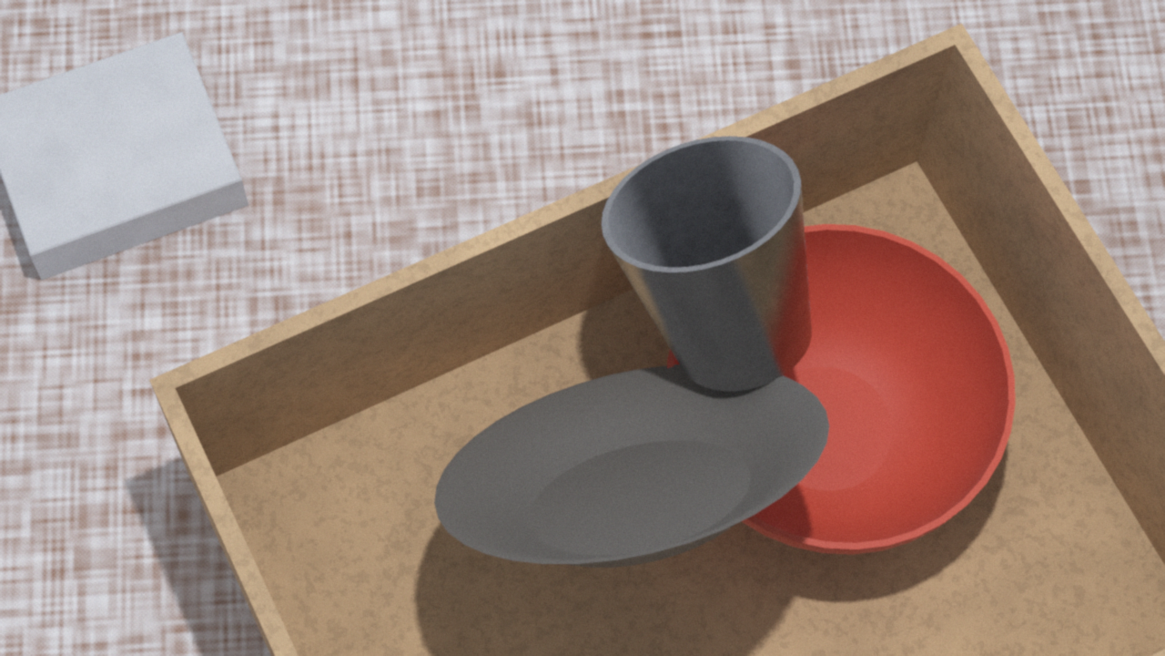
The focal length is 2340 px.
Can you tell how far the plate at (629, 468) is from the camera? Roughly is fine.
roughly 40 inches

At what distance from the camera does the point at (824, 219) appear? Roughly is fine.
roughly 46 inches

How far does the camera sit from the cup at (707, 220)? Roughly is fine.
roughly 41 inches

